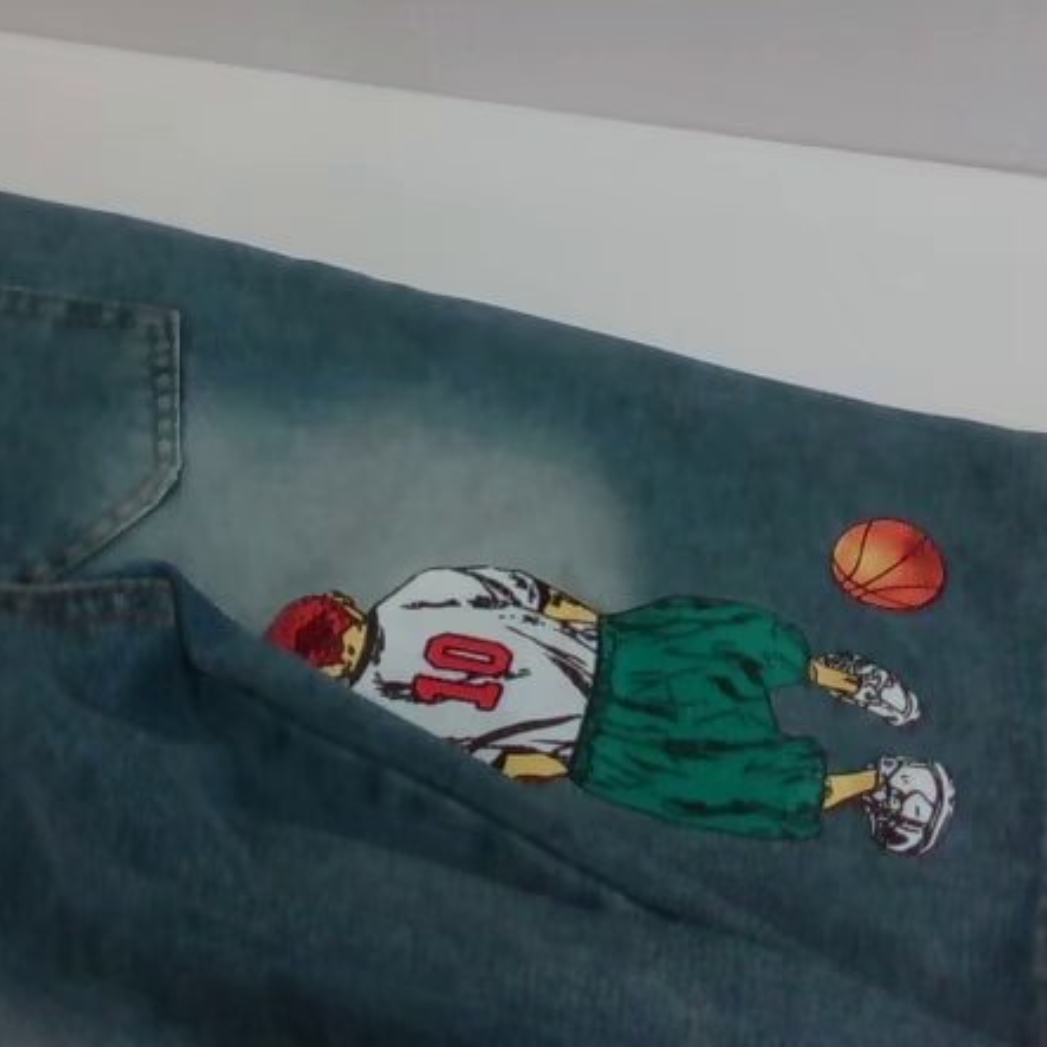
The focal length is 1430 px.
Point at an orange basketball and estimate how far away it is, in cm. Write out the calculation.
Position in the image: (887, 563)
Opposite edges: (833, 564), (944, 564)
Span in pixels = 944 - 833 = 111 px
Real span: about 2.7 cm
Distance = focal length * real span / span in pixels = 1430 * 2.7 / 111 = 34.8 cm
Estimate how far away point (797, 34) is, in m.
0.419
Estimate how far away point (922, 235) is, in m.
0.426
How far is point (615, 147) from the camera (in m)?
0.457
